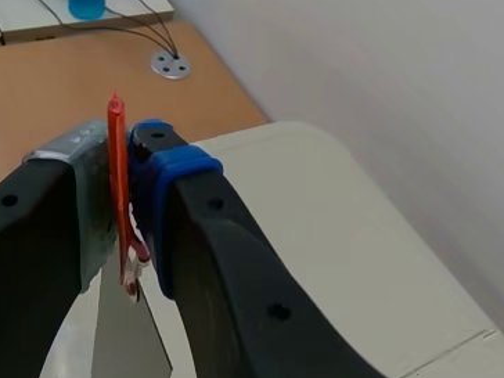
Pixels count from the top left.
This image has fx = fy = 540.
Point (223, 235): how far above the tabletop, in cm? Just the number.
33.6
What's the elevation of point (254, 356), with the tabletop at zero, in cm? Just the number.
34.6
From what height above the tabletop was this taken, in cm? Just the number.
40.4
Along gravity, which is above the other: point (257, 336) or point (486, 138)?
point (257, 336)
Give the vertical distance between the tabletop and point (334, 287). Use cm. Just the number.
0.0
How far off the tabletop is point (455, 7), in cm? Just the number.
12.4
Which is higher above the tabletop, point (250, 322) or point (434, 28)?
point (250, 322)
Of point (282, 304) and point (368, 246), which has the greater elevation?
point (282, 304)
